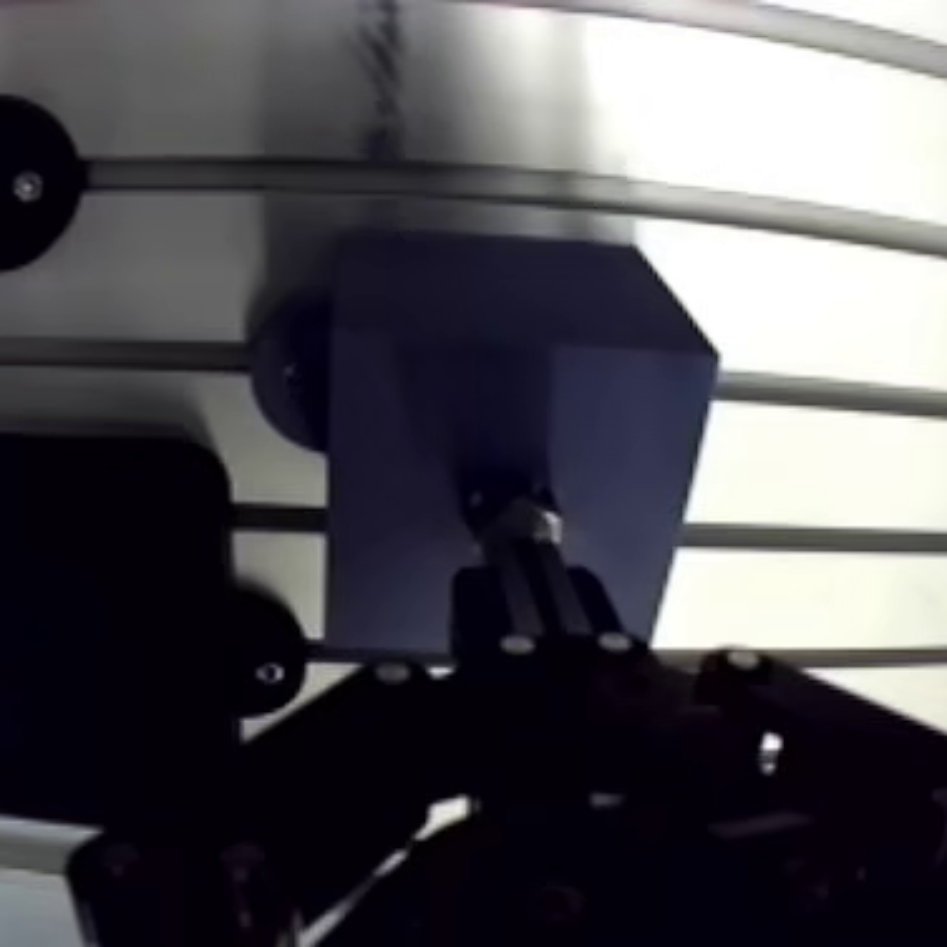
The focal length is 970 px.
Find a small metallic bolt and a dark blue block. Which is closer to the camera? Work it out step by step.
Small metallic bolt: at (28, 185), depth ≈ 21.9 cm
Dark blue block: at (522, 356), depth ≈ 17.6 cm
Compare the depths: 17.6 < 21.9
Answer: dark blue block
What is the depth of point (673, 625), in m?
0.296
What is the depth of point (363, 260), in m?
0.207
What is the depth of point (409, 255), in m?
0.212
